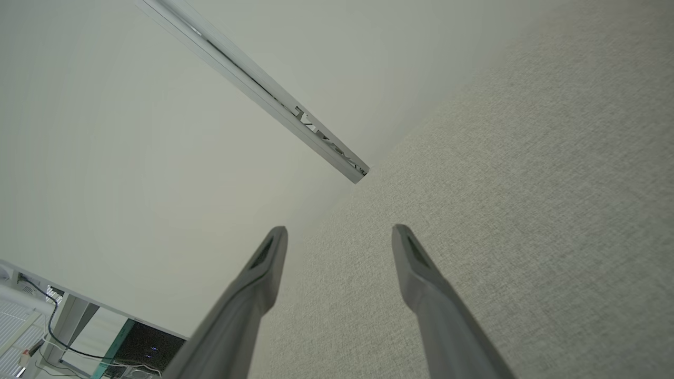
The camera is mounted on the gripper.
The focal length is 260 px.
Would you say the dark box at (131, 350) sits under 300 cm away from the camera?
yes
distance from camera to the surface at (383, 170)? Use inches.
15.6 in
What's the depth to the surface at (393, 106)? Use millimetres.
661 mm
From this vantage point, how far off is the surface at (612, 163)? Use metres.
0.157 m
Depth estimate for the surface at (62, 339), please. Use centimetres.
103.8 cm
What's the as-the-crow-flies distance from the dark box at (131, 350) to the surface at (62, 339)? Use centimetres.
42.5 cm
